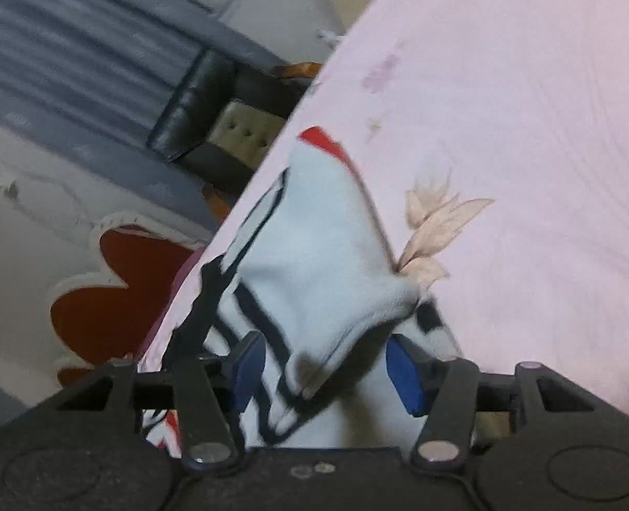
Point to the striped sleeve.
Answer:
(320, 272)

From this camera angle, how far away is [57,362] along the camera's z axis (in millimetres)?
1858

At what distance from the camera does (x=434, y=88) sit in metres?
0.20

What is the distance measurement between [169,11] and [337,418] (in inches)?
57.07

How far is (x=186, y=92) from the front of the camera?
1.20m

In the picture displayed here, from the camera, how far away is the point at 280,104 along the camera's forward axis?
1.26m

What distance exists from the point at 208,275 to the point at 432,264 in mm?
290

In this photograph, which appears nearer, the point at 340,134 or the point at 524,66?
the point at 524,66

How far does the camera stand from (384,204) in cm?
20.0

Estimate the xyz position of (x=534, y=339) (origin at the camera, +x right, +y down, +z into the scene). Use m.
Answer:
(0.069, 0.026, 0.105)

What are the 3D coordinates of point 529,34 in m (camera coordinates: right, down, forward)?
(0.104, -0.108, 0.144)

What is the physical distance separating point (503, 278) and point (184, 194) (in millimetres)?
1526

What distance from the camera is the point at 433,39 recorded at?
0.22 m

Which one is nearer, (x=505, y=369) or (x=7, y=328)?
(x=505, y=369)

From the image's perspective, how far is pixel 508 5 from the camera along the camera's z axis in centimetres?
16.2

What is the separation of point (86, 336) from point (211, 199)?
3.991 ft

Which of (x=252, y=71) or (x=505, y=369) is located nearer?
(x=505, y=369)

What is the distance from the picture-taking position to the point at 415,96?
21.1cm
